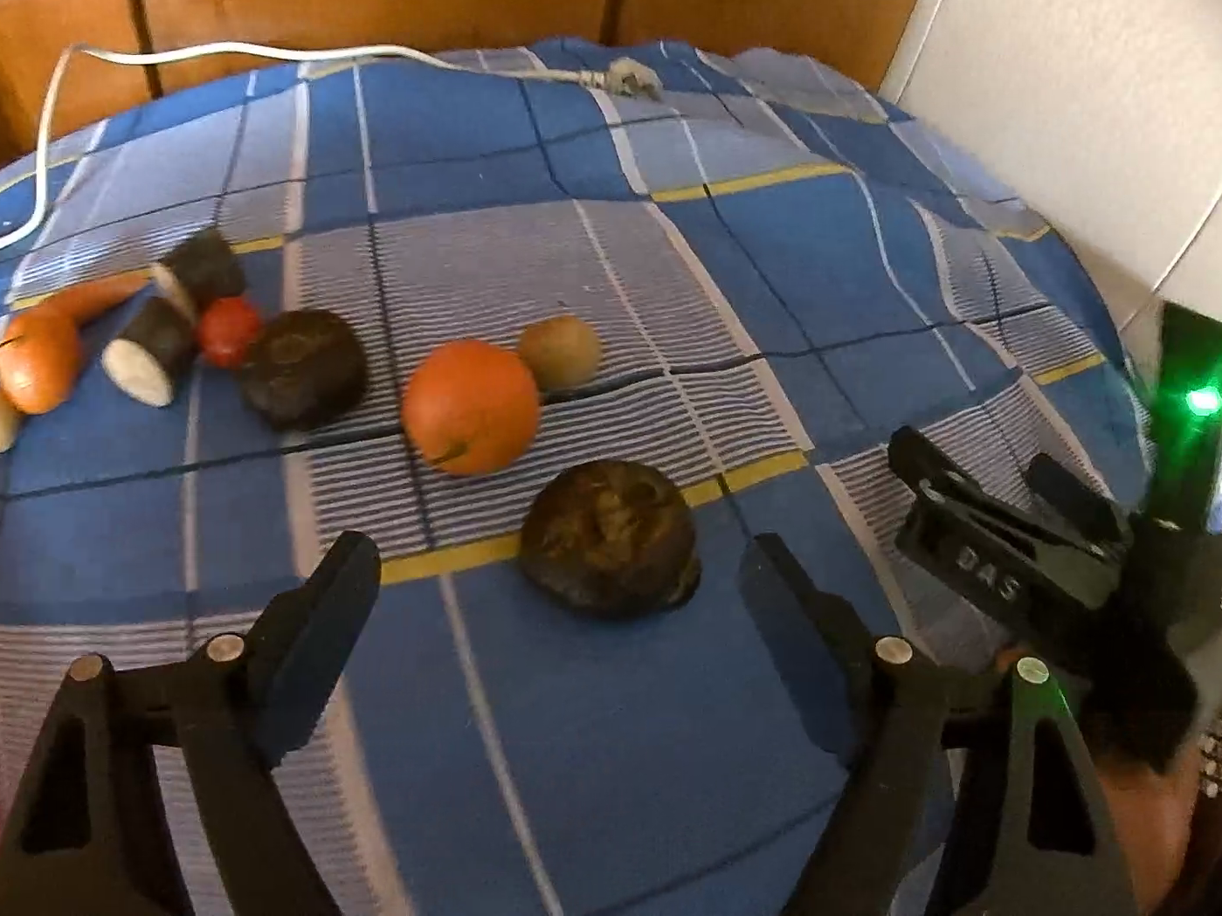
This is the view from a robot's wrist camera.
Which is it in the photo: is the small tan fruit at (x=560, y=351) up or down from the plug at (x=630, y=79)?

Down

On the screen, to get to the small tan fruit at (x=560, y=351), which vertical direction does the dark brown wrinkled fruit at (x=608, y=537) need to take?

Up

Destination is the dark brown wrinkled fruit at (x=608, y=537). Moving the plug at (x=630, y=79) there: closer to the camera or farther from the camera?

Closer

